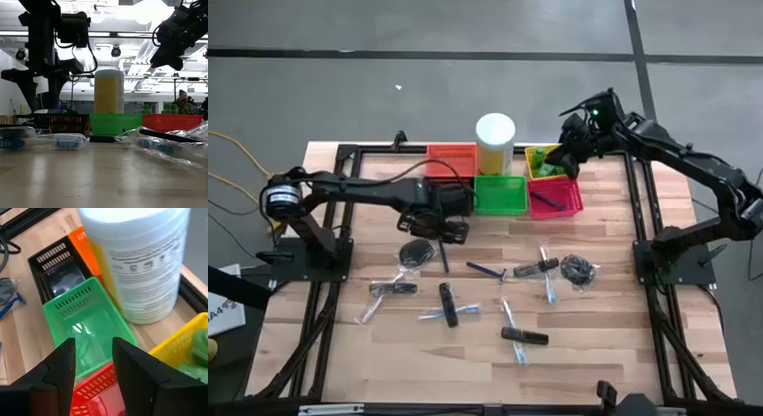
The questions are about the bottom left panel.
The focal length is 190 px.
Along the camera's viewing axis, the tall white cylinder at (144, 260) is 19.1 cm out.
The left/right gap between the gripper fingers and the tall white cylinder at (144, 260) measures 5.6 cm to the right.
